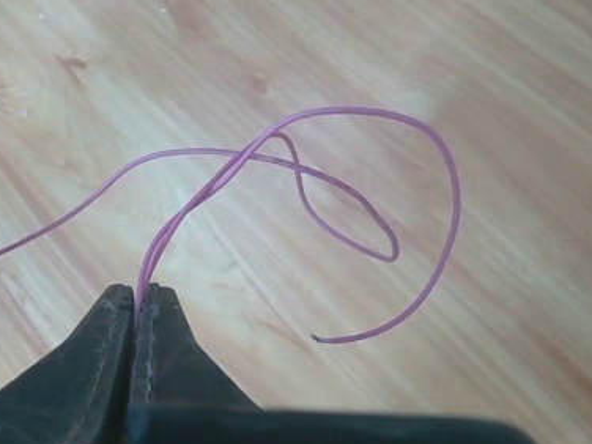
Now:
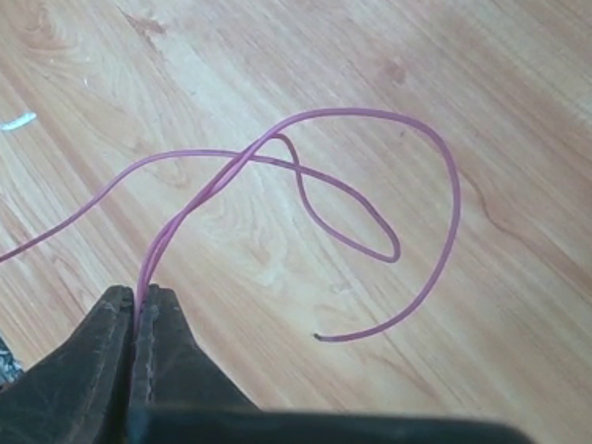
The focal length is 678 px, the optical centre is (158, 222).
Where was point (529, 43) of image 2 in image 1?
[351, 54]
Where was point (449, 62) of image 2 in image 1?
[297, 73]
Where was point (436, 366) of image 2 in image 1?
[307, 323]
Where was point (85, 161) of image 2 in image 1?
[25, 181]
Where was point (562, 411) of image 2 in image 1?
[403, 348]
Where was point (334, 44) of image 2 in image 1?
[214, 66]
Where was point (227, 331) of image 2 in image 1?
hidden
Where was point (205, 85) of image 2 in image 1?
[118, 108]
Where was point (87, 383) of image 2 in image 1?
on the gripper
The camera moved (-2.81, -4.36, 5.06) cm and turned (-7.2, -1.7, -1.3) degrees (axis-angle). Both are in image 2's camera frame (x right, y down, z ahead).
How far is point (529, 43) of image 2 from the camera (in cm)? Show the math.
Same point in image 1: (351, 54)
Lens distortion: small
With the camera's turn undone = (351, 54) rotated by (7.2, 1.7, 1.3) degrees = (386, -37)
Parallax in x = 386 - 529 = -143 px
Pixels from centre = 386 - 158 = 228 px
Depth = (focal length * move right - pixels from centre * move ahead) / parallax = (678 * (-2.81) - 228 * 5.06) / (-143) = (-1905.18 - 1153.68) / (-143) = -3058.86 / (-143) = 21.4 cm
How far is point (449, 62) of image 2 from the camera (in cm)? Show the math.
Same point in image 1: (297, 73)
Lens distortion: small
With the camera's turn undone = (297, 73) rotated by (7.2, 1.7, 1.3) degrees = (328, -17)
Parallax in x = 328 - 449 = -121 px
Pixels from centre = 328 - 158 = 170 px
Depth = (focal length * move right - pixels from centre * move ahead) / parallax = (678 * (-2.81) - 170 * 5.06) / (-121) = (-1905.18 - 860.2) / (-121) = -2765.38 / (-121) = 22.9 cm
